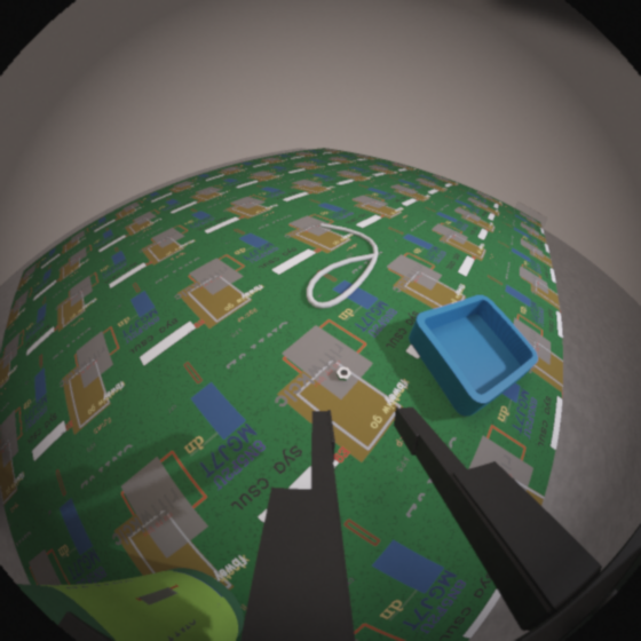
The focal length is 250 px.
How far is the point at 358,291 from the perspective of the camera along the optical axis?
0.887 feet

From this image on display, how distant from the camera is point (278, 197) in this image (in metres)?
0.475

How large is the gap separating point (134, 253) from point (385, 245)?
407 millimetres

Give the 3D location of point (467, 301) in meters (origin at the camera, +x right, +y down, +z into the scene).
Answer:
(0.153, -0.020, 0.229)

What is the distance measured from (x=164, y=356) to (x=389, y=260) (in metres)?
0.288

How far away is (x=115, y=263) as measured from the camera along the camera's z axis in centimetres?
31.2

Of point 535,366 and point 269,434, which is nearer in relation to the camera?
point 269,434

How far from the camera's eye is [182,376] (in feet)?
0.620

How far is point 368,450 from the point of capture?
0.156 metres

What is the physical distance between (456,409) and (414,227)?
0.332 metres

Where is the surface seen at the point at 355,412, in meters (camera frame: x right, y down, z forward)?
(0.026, 0.068, 0.176)

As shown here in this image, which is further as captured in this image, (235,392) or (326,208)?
(326,208)

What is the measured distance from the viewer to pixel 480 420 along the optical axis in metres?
0.167

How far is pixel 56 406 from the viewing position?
0.469ft

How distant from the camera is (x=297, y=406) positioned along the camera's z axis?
7.01 inches

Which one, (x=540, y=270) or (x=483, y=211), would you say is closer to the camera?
(x=540, y=270)

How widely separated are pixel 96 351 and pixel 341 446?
0.268 m

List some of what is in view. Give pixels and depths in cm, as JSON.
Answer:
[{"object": "nut", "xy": [346, 371], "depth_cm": 19.7}, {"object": "tray", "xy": [473, 351], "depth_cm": 21.3}]
